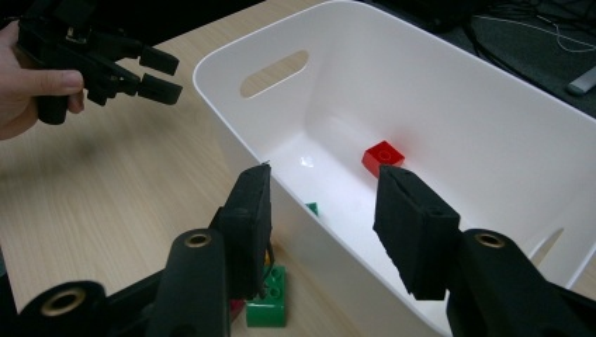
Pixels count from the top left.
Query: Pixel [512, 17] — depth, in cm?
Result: about 171.7 cm
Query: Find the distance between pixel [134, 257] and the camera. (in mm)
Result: about 296 mm
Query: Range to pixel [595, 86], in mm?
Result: about 1370 mm
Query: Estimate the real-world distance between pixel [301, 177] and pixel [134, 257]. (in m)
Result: about 0.187 m
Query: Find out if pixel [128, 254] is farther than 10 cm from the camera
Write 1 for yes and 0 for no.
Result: 1
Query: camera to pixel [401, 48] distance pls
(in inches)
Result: about 10.9 in
